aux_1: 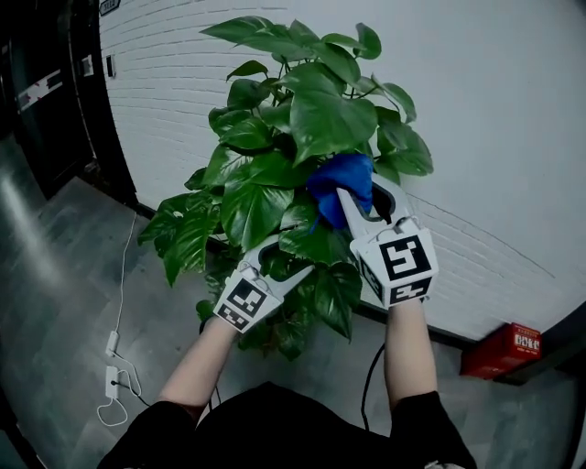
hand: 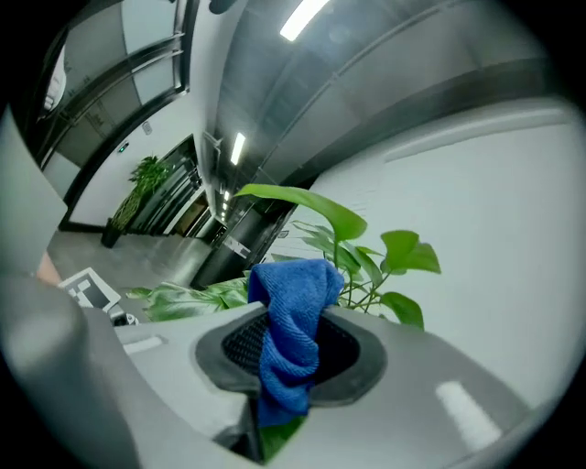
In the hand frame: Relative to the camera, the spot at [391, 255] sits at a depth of 19.3 cm.
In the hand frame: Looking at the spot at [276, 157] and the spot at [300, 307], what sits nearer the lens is the spot at [300, 307].
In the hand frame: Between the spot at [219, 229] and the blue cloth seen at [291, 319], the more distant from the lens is the spot at [219, 229].
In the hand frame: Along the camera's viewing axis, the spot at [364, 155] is 148.2 cm out.
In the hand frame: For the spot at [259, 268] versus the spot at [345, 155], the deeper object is the spot at [345, 155].
